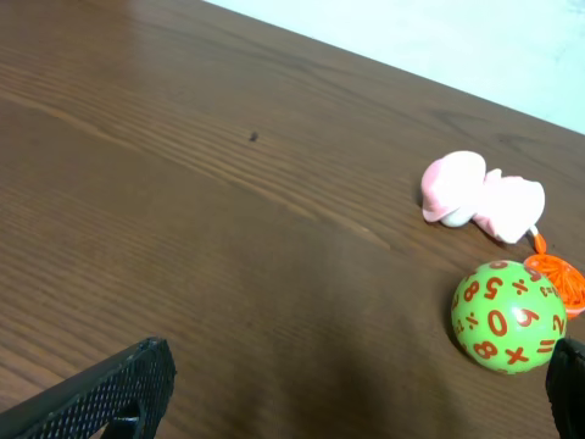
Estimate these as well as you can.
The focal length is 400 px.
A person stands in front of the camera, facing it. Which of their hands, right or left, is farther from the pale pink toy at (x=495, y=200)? right
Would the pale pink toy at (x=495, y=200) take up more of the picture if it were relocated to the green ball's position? yes
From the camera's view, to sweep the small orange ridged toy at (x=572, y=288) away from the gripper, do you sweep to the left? no
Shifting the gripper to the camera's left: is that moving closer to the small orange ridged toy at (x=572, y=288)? no
